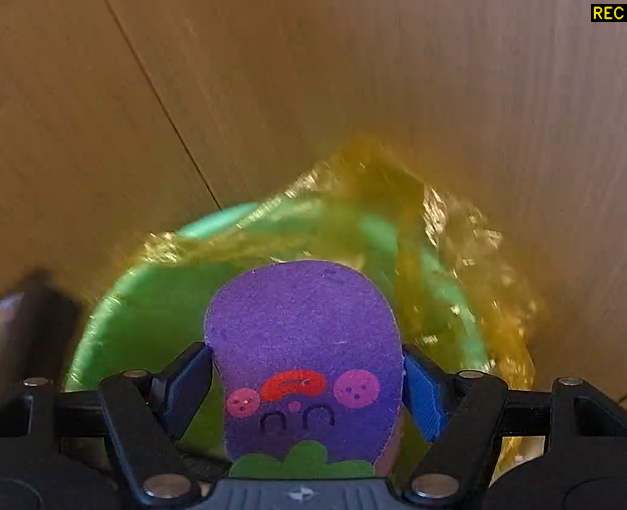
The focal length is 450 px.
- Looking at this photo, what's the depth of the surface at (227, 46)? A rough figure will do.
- 30 cm.
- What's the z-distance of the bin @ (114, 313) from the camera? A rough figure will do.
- 36 cm from the camera.
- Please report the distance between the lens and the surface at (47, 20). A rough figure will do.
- Somewhere near 23 cm.
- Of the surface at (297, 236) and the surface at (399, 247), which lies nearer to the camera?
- The surface at (399, 247) is nearer the lens.
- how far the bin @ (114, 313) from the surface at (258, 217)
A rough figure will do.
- Somewhere around 15 cm.
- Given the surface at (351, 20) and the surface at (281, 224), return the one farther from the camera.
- The farther one is the surface at (281, 224).
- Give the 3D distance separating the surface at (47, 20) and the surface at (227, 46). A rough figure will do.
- ~13 cm
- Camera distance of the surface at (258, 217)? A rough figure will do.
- Approximately 35 cm.
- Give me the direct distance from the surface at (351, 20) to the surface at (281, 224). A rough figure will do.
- ~17 cm
